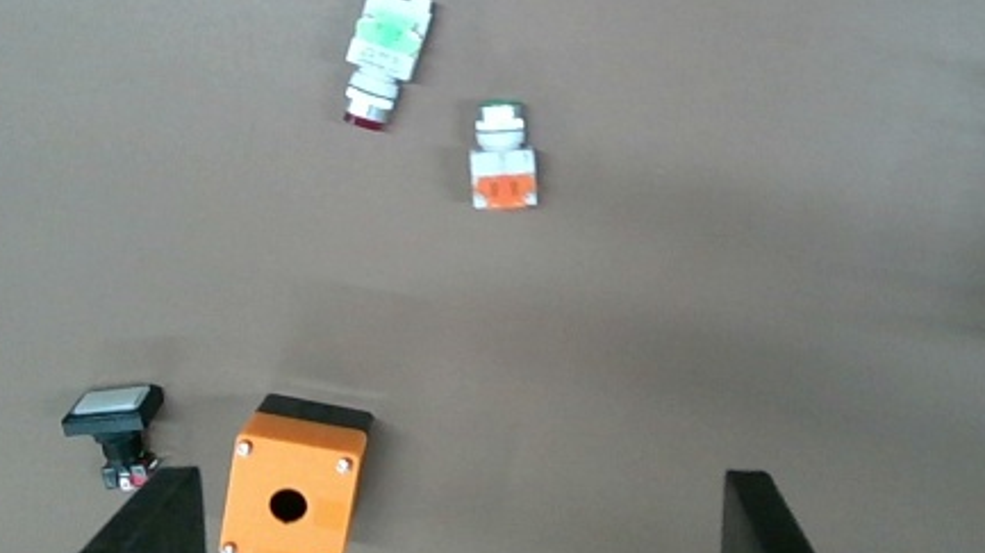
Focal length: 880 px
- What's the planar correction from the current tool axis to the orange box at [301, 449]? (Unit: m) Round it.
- Go 0.11 meters left and 0.12 meters down.
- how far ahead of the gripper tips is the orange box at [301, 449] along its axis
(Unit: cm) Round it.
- Still 33 centimeters.
